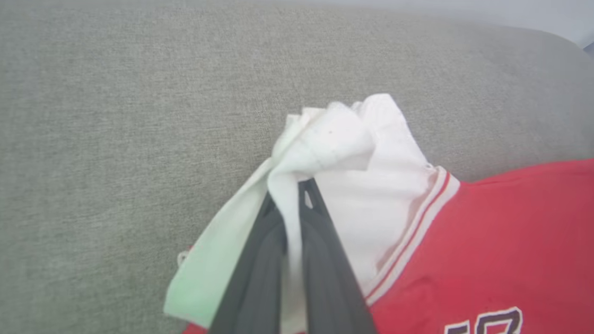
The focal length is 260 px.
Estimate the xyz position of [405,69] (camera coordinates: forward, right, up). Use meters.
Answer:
(0.253, 0.108, 0.098)

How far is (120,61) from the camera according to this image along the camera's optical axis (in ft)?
0.596

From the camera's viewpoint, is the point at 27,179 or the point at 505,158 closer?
the point at 27,179

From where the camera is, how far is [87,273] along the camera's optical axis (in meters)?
0.131

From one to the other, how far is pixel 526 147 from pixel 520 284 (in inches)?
5.62

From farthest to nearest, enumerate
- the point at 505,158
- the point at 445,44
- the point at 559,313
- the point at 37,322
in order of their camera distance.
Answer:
the point at 445,44 > the point at 505,158 > the point at 559,313 > the point at 37,322

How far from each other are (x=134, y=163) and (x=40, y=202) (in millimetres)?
49

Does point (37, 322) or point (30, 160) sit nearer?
point (37, 322)

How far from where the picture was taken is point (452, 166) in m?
0.217

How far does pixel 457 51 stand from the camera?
296mm

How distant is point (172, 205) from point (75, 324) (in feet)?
0.226

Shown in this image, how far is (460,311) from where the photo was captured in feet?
0.562

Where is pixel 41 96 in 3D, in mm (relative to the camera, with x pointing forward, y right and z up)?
(159, -160, 44)

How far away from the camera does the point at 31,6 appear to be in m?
0.186

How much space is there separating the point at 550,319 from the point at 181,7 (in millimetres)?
388

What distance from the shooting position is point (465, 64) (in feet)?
0.939

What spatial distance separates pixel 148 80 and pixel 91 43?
54mm

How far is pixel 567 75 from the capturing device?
1.157 feet

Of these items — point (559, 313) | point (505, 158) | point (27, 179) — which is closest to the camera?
point (27, 179)

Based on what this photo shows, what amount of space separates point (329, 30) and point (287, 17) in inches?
1.66

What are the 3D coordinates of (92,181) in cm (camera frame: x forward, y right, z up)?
(14.7, -11.6, -0.8)

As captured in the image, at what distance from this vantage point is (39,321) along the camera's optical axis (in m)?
0.120

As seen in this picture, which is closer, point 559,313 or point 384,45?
point 559,313
